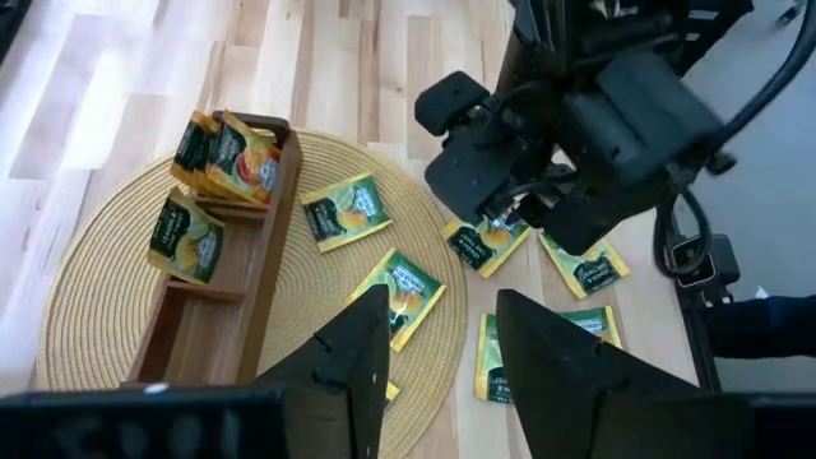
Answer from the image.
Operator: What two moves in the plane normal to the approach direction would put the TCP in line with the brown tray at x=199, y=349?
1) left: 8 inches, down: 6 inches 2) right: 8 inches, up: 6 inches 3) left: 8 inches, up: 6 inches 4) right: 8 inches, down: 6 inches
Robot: 1) left: 8 inches, down: 6 inches
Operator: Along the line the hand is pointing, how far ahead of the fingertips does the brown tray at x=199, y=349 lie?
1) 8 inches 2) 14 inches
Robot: 1) 8 inches
